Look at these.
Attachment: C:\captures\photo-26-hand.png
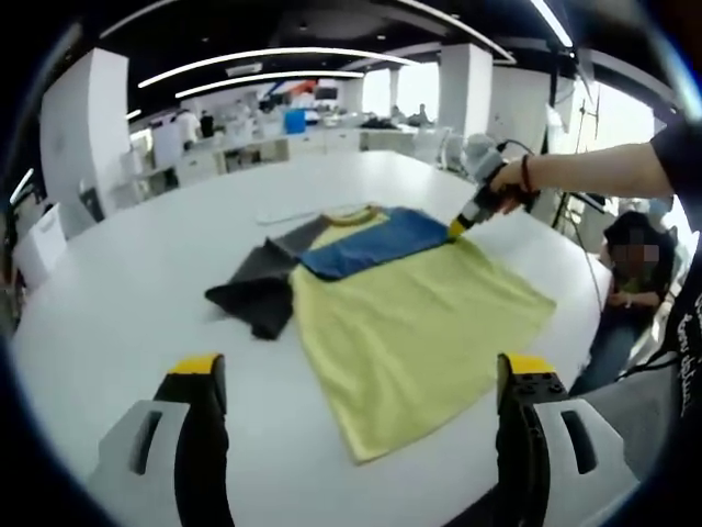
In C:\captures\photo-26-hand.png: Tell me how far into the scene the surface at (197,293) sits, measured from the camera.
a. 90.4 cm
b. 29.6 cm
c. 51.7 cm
b.
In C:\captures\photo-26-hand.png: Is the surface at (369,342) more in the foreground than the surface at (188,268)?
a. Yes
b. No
a.
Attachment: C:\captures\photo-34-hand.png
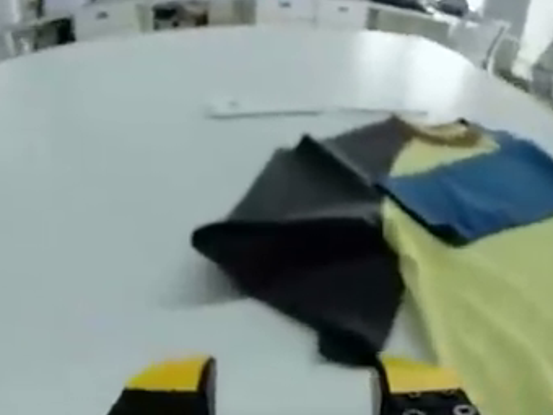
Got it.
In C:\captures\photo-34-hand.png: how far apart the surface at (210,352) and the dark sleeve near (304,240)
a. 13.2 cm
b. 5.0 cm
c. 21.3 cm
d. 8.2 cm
d.
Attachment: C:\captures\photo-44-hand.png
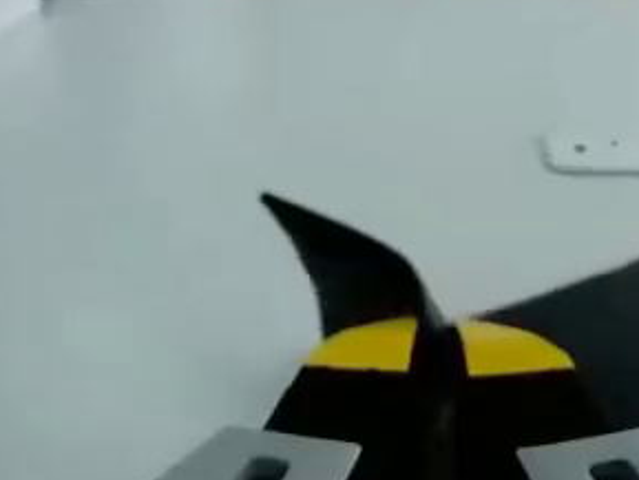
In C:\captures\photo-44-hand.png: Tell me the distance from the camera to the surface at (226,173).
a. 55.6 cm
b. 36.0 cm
b.
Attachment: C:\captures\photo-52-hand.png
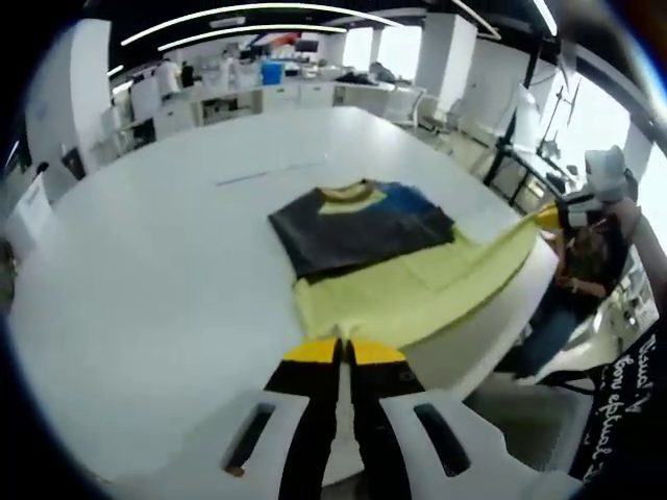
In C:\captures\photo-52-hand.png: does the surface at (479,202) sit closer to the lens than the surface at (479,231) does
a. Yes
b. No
b.
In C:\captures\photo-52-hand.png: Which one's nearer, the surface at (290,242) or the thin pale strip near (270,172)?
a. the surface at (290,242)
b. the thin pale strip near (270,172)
a.
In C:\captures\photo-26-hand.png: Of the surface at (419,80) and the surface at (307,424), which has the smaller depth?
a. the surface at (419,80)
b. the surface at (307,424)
b.
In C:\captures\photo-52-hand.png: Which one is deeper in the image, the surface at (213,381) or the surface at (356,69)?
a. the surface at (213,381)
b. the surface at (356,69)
b.
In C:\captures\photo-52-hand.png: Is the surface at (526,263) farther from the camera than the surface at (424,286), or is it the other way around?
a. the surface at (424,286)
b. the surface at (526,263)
b.
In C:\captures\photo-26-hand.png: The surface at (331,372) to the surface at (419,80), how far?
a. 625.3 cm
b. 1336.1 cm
a.
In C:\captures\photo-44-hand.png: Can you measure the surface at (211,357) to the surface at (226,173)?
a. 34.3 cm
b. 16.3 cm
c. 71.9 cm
b.
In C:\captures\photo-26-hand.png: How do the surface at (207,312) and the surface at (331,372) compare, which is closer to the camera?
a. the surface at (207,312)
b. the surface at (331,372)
b.
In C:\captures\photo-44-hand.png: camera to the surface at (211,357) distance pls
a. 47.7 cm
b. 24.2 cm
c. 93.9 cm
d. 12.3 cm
b.
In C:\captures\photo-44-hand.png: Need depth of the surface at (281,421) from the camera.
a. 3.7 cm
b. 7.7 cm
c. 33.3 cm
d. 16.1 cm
b.
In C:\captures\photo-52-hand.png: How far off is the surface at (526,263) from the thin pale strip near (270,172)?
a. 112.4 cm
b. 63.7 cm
b.
